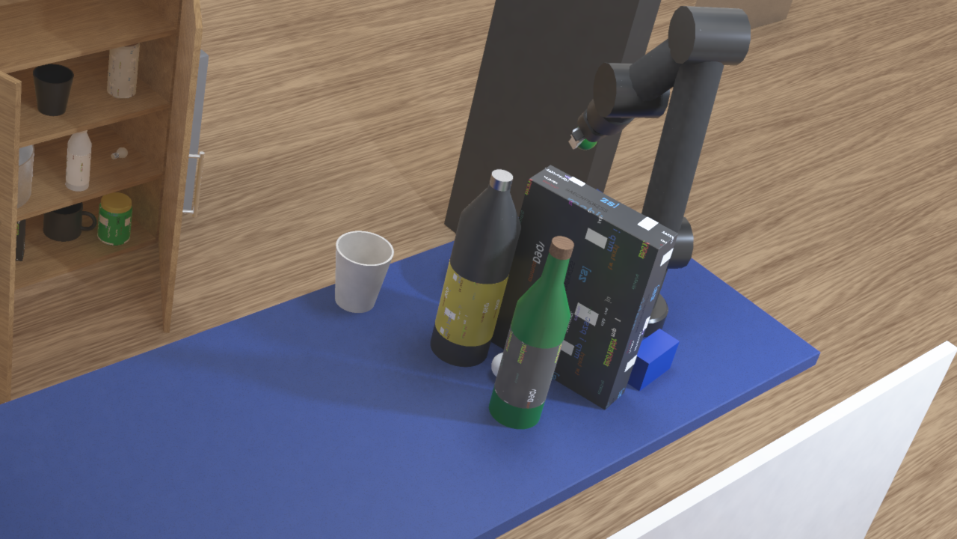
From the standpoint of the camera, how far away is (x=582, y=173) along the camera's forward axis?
367.9 centimetres

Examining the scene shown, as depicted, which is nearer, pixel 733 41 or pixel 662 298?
pixel 733 41

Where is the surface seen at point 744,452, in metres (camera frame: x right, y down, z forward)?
(0.626, 0.431, 3.606)

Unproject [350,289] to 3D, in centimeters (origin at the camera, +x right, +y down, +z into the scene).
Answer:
(-19.1, 3.0, 228.2)

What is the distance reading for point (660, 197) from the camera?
2.294m

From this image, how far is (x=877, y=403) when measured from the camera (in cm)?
217.9

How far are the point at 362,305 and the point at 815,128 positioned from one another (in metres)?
3.035

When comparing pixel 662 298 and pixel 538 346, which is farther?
pixel 662 298

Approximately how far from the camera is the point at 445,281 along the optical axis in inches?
87.19

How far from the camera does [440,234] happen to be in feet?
13.377

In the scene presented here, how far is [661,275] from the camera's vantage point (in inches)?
84.66

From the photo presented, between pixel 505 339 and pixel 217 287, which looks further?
pixel 217 287

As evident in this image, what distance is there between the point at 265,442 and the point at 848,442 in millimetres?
828

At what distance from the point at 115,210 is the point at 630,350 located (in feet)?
6.032

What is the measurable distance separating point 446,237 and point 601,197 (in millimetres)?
1933

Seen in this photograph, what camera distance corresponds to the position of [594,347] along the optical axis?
2.212 m

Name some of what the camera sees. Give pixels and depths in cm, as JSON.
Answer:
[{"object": "block", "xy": [653, 358], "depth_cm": 228.1}]

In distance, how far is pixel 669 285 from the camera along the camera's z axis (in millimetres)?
2543
